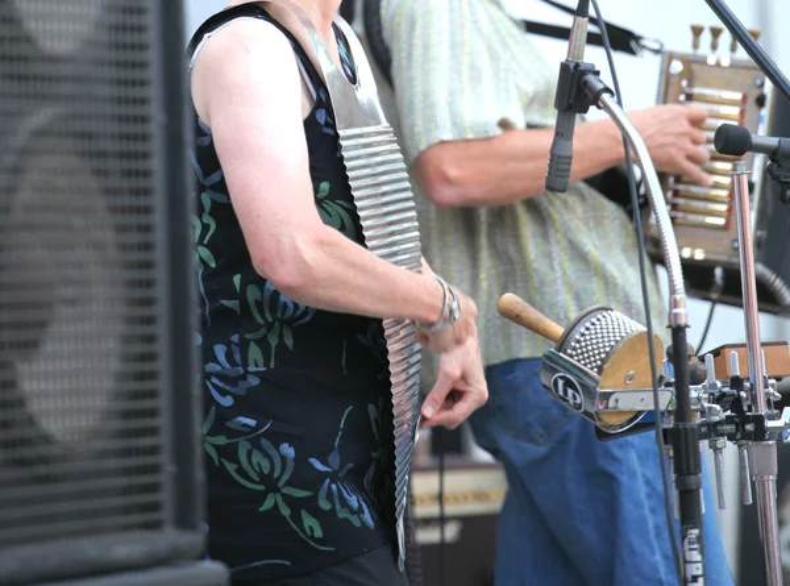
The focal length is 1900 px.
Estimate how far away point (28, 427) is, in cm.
178.2
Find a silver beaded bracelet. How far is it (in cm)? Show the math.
Location: (445, 310)
Opposite edges: (437, 331), (452, 287)
Apparent size = √((452 − 437)² + (331 − 287)²) = 46 px
True size ≈ 6.1 cm
Depth = focal length × true size / apparent size = 1900 × 6.1 / 46 = 252.0 cm
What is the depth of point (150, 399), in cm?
183.3
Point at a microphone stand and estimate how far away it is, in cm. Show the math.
Location: (684, 426)
Opposite edges: (593, 66), (703, 580)
Apparent size = √((703 − 593)² + (580 − 66)²) = 526 px
True size ≈ 65.4 cm
Depth = focal length × true size / apparent size = 1900 × 65.4 / 526 = 236.2 cm
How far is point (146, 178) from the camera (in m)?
1.84
